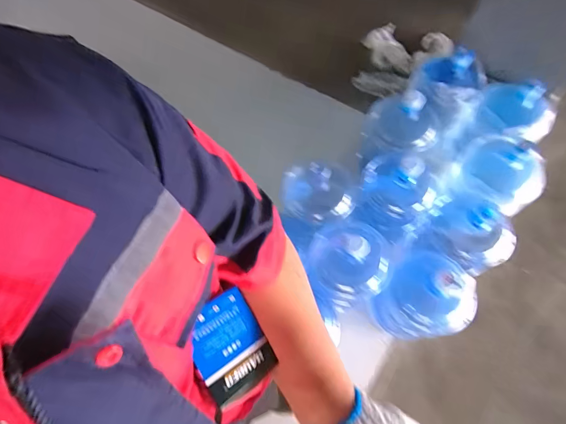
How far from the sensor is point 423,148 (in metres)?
1.242

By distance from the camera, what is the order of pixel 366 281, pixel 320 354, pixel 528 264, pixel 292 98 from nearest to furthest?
pixel 320 354
pixel 366 281
pixel 528 264
pixel 292 98

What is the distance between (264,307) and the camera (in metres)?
0.329

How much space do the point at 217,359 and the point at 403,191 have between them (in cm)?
109.3

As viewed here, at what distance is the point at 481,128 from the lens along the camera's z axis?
132.6 centimetres

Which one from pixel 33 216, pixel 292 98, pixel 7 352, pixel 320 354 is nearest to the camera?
pixel 7 352

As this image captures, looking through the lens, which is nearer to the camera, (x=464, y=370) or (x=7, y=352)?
(x=7, y=352)

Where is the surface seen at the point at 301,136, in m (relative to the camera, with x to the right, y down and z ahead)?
(0.117, -0.467, 2.097)

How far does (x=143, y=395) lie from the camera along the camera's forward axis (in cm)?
20.2

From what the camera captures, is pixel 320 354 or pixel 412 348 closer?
pixel 320 354

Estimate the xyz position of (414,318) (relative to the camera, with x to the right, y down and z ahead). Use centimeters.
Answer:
(39.5, 31.9, 101.5)

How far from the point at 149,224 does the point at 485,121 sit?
1.428 metres

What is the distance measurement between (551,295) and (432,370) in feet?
1.767

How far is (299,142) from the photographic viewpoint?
2.135m

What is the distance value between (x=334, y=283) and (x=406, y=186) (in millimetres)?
458

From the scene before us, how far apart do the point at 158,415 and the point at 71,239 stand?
0.123 m

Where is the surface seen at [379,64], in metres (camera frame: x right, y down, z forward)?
(0.526, -0.801, 1.836)

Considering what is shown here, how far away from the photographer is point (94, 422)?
0.175 m

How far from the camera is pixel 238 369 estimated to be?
1.020ft

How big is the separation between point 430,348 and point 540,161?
0.764 metres

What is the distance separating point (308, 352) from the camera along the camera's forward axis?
0.315m

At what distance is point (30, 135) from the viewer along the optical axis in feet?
0.511
